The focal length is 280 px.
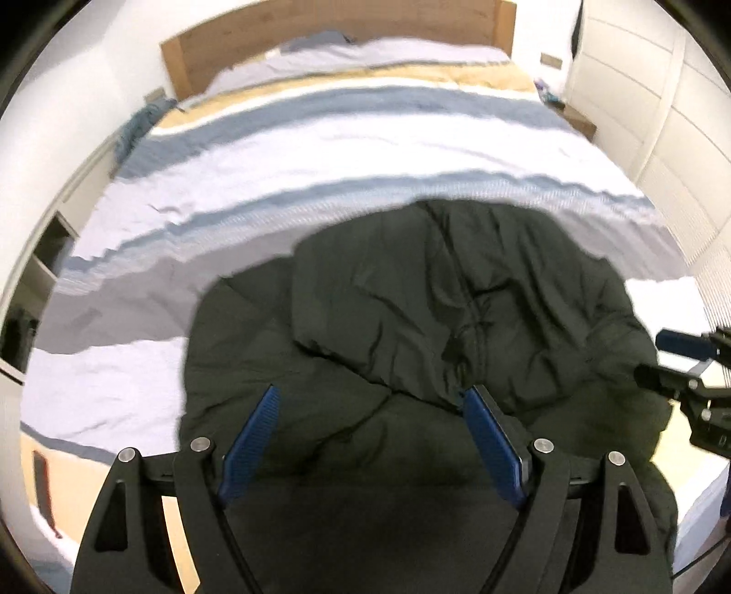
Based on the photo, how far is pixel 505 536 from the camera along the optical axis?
11.6cm

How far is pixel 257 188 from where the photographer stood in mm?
442

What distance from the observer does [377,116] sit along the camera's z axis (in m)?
0.57

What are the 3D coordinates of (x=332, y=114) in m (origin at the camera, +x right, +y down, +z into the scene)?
(-0.101, -0.506, 0.596)

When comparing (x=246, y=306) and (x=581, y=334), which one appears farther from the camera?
(x=246, y=306)

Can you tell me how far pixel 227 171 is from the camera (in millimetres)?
491

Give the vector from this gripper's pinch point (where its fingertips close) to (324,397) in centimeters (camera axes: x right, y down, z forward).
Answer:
(-3.1, 2.3, 5.1)

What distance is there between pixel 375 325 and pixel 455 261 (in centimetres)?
8.1

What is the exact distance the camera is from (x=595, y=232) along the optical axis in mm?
350

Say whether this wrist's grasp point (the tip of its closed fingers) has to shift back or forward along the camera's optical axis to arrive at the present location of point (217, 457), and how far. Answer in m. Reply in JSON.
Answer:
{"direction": "back", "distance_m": 0.067}

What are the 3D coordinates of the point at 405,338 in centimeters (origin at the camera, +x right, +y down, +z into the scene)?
(2.5, 2.0, 21.0)

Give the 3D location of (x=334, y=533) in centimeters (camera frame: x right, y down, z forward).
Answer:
(-2.3, 13.7, 13.3)

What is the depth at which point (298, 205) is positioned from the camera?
406 mm

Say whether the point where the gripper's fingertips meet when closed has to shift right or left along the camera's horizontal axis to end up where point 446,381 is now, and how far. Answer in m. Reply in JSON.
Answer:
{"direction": "right", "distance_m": 0.053}

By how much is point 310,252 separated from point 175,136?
0.97 metres

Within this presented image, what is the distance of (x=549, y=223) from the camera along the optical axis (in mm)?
233

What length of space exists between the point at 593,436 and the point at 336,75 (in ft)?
4.06

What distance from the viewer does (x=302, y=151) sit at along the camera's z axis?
1.641 ft

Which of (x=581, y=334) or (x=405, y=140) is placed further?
(x=405, y=140)

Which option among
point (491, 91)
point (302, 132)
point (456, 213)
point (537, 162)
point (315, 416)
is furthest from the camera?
point (491, 91)

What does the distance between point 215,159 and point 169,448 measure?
24.39 inches

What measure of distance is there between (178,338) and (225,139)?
60.3cm

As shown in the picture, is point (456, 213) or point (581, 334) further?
point (456, 213)

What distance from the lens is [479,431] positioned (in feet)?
0.30

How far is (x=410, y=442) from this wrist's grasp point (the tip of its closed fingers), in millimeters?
58

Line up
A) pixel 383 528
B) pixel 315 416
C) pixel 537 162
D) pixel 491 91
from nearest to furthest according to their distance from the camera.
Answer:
pixel 383 528 → pixel 315 416 → pixel 537 162 → pixel 491 91

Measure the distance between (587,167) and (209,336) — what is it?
80.4 centimetres
